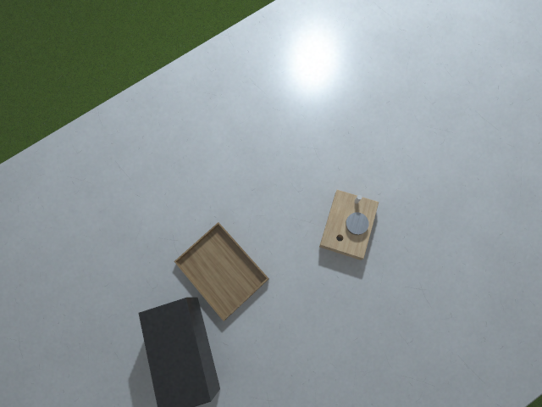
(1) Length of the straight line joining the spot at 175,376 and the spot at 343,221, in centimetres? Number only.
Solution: 25
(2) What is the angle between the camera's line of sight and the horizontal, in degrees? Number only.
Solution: 75
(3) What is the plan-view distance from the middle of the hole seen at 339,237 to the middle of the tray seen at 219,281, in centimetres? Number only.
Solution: 15
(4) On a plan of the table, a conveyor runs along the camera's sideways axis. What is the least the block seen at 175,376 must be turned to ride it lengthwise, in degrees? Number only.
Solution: 73
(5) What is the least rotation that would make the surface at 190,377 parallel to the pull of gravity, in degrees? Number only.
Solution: 90
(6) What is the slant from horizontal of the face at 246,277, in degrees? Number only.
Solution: 0
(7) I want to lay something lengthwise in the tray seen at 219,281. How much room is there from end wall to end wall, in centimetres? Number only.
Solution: 9
